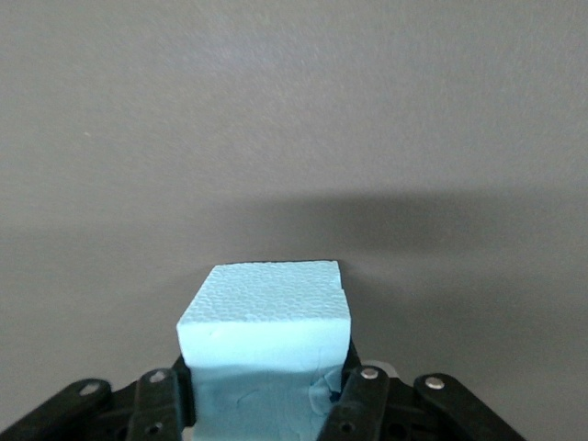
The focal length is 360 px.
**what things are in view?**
a pale blue foam block, black gripper fingers, a plain grey surface

**Compute the depth of the spot at x=534, y=54 in camera coordinates. Measure in centimetres. Format: JSON**
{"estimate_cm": 15.2}

**Which is the more distant of the small light sky-blue foam cube seen at x=266, y=345 and the spot at x=112, y=209? Format: JSON**
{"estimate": "spot at x=112, y=209"}

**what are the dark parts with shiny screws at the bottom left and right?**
the gripper's fingers

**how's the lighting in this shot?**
it's fairly dim and soft, with blurry shadows on the plain background.

**Is the camera closer to the spot at x=505, y=338 than to the blue block seen at x=266, y=321? Format: JSON**
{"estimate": false}

